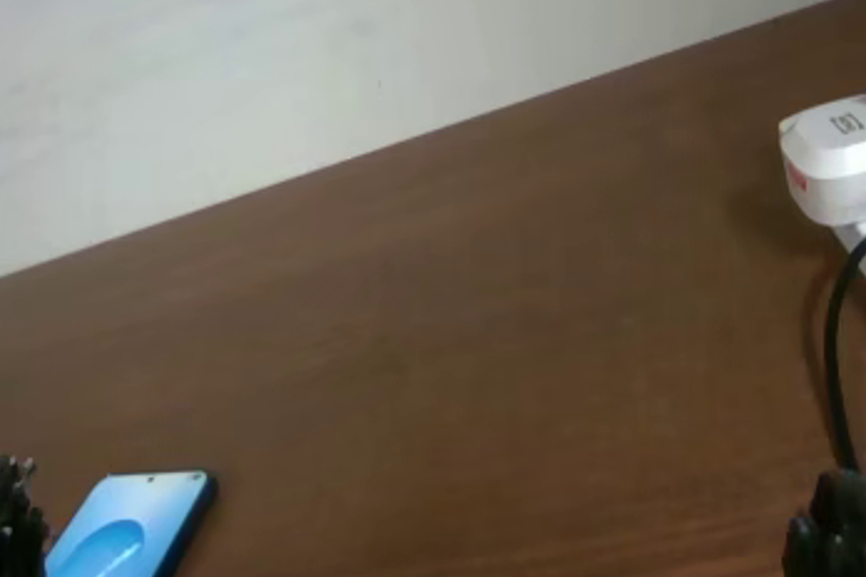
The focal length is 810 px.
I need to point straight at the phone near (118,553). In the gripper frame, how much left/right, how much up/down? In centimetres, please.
It's 13.5 centimetres to the left and 21.4 centimetres down in the gripper's frame.
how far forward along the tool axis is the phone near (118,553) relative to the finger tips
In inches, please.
That'd be 7.2 inches.
